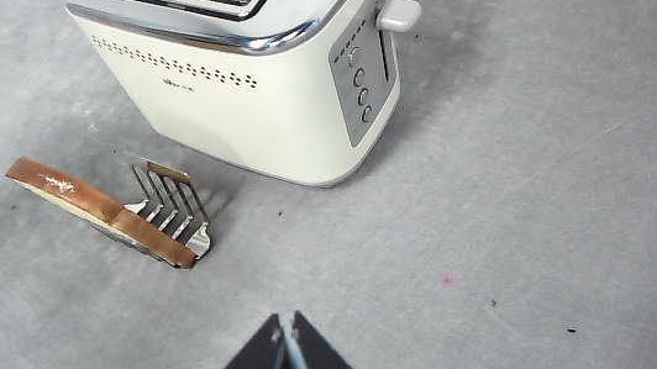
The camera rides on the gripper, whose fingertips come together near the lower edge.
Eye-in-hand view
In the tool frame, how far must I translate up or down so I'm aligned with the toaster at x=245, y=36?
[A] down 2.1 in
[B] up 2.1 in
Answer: [B] up 2.1 in
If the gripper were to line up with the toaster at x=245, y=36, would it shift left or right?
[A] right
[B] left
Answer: [B] left
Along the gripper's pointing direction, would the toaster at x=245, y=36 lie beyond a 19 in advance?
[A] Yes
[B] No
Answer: [B] No
